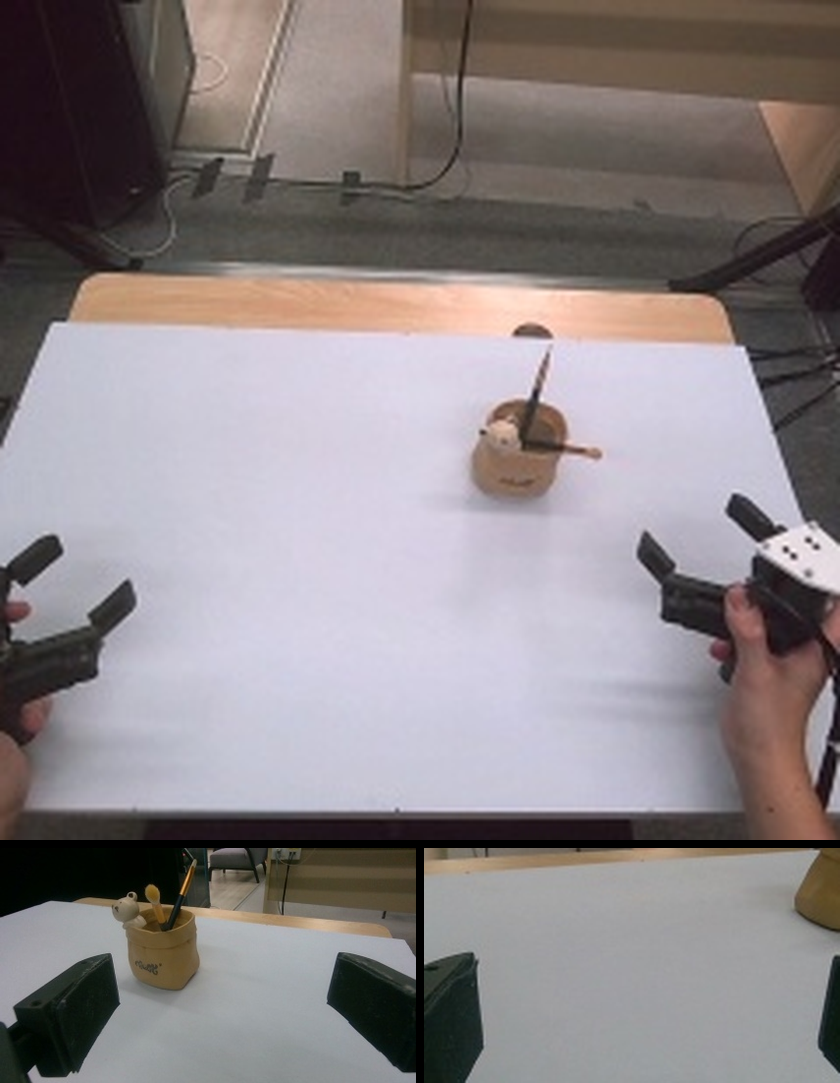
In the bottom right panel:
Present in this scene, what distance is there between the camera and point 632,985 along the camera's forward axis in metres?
0.276

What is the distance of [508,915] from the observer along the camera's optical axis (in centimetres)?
33.3

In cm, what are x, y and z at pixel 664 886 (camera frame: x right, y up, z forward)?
(3.2, 8.0, 43.8)

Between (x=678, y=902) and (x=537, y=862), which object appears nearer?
(x=678, y=902)

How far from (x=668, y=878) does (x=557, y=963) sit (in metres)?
0.213

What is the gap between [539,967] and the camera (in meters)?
0.278

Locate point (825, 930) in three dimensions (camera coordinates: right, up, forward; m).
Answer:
(0.174, 0.032, 0.399)

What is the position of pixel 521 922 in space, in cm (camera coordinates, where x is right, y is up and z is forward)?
(-8.5, 3.4, 32.8)

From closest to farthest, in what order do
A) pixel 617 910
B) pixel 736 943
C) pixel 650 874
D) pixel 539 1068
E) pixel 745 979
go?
pixel 539 1068 < pixel 745 979 < pixel 736 943 < pixel 617 910 < pixel 650 874

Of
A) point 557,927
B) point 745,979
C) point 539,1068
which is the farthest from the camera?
point 557,927

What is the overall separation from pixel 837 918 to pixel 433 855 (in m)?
1.591

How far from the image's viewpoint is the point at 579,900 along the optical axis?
1.248 ft

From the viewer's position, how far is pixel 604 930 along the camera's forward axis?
13.29 inches

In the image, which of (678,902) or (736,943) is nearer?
(736,943)

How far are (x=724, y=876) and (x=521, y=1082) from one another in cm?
36.2

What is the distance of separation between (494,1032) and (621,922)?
0.164m

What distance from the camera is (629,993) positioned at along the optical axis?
26.8 cm

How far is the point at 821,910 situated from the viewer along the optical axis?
39.9 cm

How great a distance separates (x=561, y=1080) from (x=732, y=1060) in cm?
9.1

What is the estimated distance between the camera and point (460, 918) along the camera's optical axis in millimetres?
318

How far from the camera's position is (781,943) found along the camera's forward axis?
36.2 centimetres

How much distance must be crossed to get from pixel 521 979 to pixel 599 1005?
0.171ft

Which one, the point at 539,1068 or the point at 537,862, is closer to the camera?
the point at 539,1068
